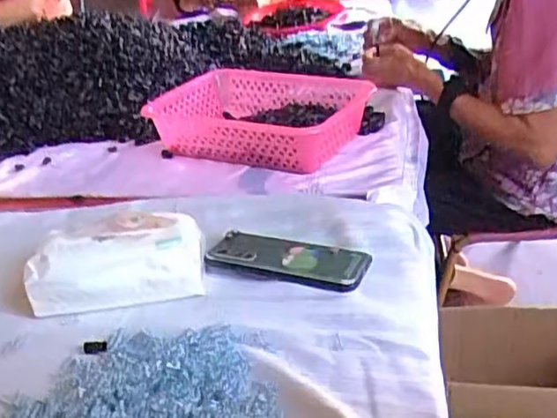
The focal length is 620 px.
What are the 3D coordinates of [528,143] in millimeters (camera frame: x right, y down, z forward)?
(392, -103, 973)

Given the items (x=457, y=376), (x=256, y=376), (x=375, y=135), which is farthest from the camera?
(x=457, y=376)

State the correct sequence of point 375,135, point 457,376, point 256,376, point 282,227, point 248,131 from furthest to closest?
point 457,376 > point 375,135 > point 248,131 > point 282,227 > point 256,376

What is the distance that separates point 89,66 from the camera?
3.451 feet

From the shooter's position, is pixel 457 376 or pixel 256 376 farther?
pixel 457 376

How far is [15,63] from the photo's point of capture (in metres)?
1.073

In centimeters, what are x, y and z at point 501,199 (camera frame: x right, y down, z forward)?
(37.9, -1.6, 105.6)

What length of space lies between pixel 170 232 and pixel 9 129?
21.30 inches

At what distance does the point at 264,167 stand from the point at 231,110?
0.670 feet

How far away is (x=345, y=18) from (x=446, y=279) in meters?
0.846

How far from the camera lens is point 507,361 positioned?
1.037m

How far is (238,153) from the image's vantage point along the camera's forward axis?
0.855 meters

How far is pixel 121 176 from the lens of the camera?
0.860 m

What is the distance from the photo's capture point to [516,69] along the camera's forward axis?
3.231 feet

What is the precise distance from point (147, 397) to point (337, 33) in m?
1.165

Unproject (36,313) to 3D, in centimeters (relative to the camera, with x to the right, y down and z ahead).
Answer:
(-23.2, 10.0, 59.0)

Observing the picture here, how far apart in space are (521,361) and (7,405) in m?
0.827

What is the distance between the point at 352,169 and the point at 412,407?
1.410 ft

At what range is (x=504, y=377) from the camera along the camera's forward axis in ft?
3.417

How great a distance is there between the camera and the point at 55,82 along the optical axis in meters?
1.039

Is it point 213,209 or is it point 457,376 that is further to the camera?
point 457,376

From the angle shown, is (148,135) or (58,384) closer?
(58,384)

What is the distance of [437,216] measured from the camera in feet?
3.372
